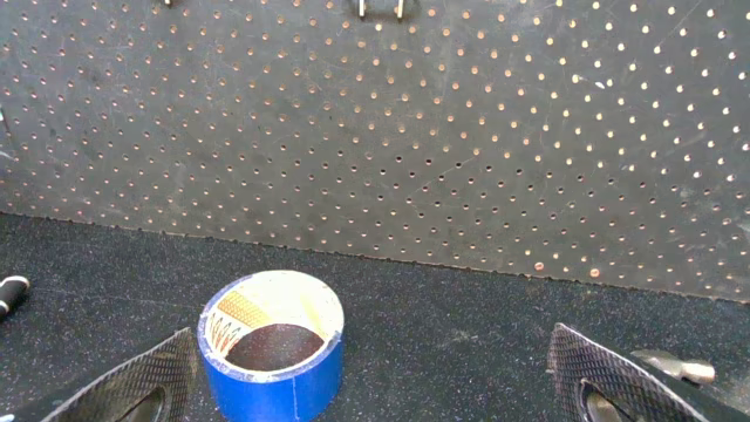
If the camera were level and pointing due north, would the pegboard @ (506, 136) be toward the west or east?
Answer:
east
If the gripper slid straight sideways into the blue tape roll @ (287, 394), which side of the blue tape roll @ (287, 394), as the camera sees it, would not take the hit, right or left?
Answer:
left
